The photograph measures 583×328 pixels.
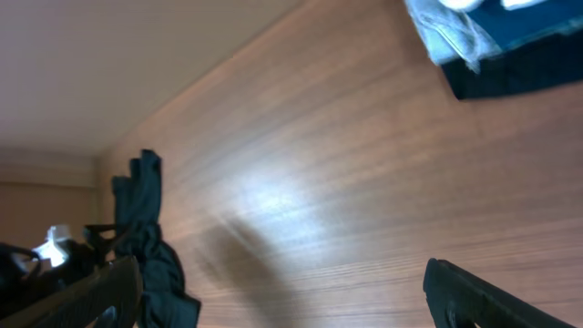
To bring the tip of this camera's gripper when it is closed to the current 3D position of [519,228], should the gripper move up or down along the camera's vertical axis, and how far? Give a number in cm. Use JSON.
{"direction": "down", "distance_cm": 4.7}

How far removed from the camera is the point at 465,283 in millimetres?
75

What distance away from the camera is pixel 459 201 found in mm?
409

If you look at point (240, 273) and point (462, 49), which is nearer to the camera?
point (462, 49)

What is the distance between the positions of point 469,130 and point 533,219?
5.29 inches

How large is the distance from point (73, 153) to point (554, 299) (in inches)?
48.31

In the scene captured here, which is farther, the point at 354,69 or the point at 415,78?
the point at 354,69

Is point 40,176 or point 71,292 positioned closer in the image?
point 71,292

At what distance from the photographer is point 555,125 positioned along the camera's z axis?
0.362m

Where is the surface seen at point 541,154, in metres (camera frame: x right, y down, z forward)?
(0.316, -0.011, 0.366)

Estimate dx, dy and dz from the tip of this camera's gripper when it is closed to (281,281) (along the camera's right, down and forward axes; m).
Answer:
(-0.014, 0.189, 0.461)

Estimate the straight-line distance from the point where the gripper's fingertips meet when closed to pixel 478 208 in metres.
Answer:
0.396

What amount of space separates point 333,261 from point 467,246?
20.3 centimetres

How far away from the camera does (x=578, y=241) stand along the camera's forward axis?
338mm

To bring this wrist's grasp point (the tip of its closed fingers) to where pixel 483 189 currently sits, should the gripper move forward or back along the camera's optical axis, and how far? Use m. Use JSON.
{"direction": "forward", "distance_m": 0.300}

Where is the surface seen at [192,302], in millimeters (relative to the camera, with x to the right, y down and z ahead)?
(-218, 318, 669)

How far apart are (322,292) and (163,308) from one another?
431 millimetres

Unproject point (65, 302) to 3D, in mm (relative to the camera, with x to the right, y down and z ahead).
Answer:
(-48, 30, 63)

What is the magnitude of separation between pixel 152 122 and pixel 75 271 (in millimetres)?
496

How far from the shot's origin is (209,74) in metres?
0.745

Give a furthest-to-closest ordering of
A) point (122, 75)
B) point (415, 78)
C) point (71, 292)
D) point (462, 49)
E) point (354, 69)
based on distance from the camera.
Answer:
point (122, 75), point (354, 69), point (415, 78), point (462, 49), point (71, 292)

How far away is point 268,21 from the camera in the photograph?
0.627 meters

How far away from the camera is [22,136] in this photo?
2.675ft

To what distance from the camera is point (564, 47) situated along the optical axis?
35.1cm

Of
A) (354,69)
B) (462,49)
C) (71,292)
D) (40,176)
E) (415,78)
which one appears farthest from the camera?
(40,176)

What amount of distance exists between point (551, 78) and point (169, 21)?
610 millimetres

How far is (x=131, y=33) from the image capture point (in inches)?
22.38
